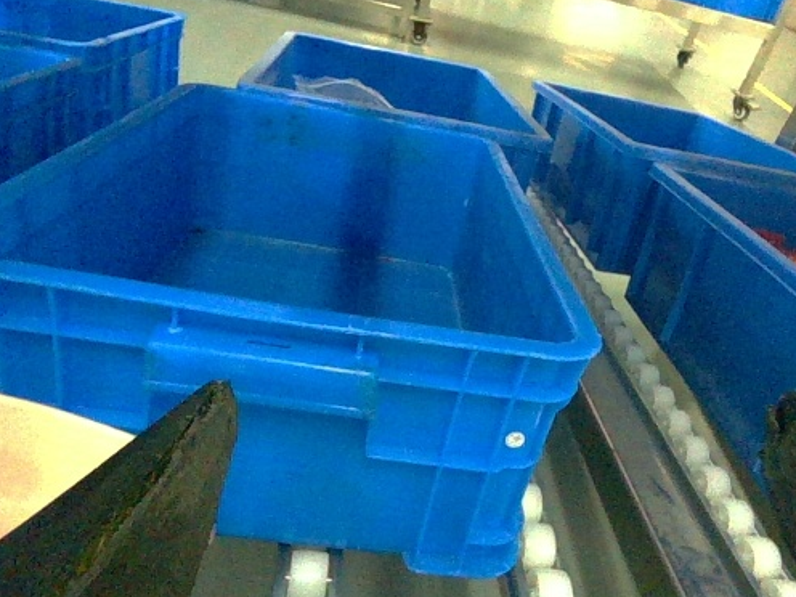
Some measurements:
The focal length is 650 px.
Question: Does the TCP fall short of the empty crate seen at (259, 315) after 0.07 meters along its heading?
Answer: yes

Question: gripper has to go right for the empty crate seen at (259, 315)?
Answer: no

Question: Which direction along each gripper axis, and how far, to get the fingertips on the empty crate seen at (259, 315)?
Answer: 0.090 meters to the left, 0.092 meters down, 0.157 meters forward

